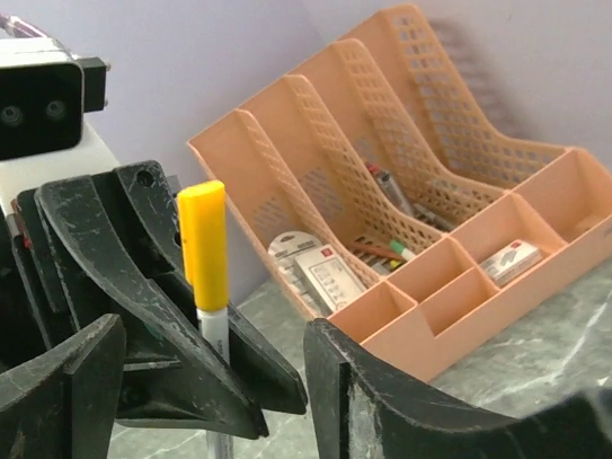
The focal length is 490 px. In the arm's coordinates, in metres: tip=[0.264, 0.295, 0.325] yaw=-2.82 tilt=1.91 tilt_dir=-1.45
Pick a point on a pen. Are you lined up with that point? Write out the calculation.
Pen: at (200, 199)
Spot straight below the gripper: (254, 382)
Offset right in the picture ≈ 0.016 m (measured parallel to the ground, though from here the point appears left of the landing spot)
Offset up in the picture ≈ 0.009 m
Picture right, in the arm's axes = (cos(yaw), sin(yaw)) = (cos(-2.82), sin(-2.82)) = (-0.949, -0.316)
Picture up, in the arm's axes = (-sin(yaw), cos(yaw)) = (0.316, -0.949)
Move = offset right * picture right + offset up * picture up = 0.016 * (-0.949, -0.316) + 0.009 * (0.316, -0.949) = (-0.012, -0.014) m
Goal = tip + move = (0.264, 0.295) + (-0.012, -0.014) = (0.252, 0.281) m
Length of the move = sqrt((-0.012)^2 + (-0.014)^2) = 0.018 m
Lined up (within 0.02 m)? 0.018 < 0.02, so yes
